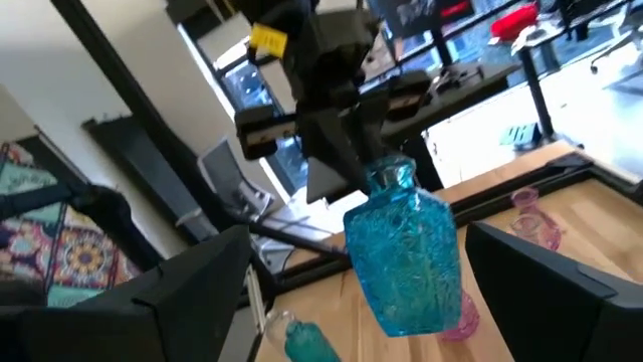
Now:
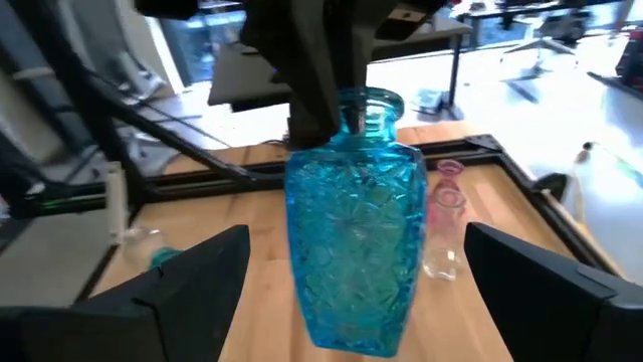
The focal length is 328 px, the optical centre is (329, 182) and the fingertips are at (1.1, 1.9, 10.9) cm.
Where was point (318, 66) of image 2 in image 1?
[346, 157]
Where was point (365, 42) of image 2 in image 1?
[375, 132]
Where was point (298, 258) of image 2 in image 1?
[365, 281]
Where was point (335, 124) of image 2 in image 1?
[371, 186]
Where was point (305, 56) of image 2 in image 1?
[338, 154]
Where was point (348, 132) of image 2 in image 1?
[380, 189]
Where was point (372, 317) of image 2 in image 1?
[425, 304]
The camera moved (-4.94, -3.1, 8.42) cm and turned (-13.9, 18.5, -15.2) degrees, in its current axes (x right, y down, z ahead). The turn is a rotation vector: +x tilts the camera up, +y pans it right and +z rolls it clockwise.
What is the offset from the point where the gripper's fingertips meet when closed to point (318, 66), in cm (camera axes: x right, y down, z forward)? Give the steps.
Match in image 1: (346, 157)
Lens distortion: small
Without the rotation = (346, 157) rotated by (13.9, -18.5, 15.2) degrees = (255, 63)
Parallax in x = 255 − 318 = -63 px
Pixels from centre = 255 − 329 = -74 px
Depth = (focal length × move right − pixels from centre × move ahead) ÷ parallax = (328 × (-4.94) − (-74) × 8.42) ÷ (-63) = (-1620.32 − (-623.08)) ÷ (-63) = -997.24 ÷ (-63) = 15.8 cm
Right of the camera = (x − centre x) × depth ÷ focal length = (318 − 329) × 15.8 ÷ 328 = -0.5 cm
Down from the camera = (y − centre y) × depth ÷ focal length = (66 − 182) × 15.8 ÷ 328 = -5.6 cm
From the fingertips = (right, down, depth) − fingertips = (-0.5, -5.6, 15.8) − (1.1, 1.9, 10.9) = (-1.6, -7.5, 4.9) cm
Would the fingertips close on that exact spot? no
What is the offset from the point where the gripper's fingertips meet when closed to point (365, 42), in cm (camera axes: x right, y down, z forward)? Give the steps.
Match in image 1: (375, 132)
Lens distortion: small
Without the rotation = (375, 132) rotated by (13.9, -18.5, 15.2) degrees = (292, 47)
Parallax in x = 292 − 365 = -73 px
Pixels from centre = 292 − 329 = -37 px
Depth = (focal length × move right − pixels from centre × move ahead) ÷ parallax = (328 × (-4.94) − (-37) × 8.42) ÷ (-73) = (-1620.32 − (-311.54)) ÷ (-73) = -1308.78 ÷ (-73) = 17.9 cm
Right of the camera = (x − centre x) × depth ÷ focal length = (365 − 329) × 17.9 ÷ 328 = 2.0 cm
Down from the camera = (y − centre y) × depth ÷ focal length = (42 − 182) × 17.9 ÷ 328 = -7.6 cm
From the fingertips = (right, down, depth) − fingertips = (2.0, -7.6, 17.9) − (1.1, 1.9, 10.9) = (0.9, -9.5, 7.0) cm
Would the fingertips close on that exact spot? no
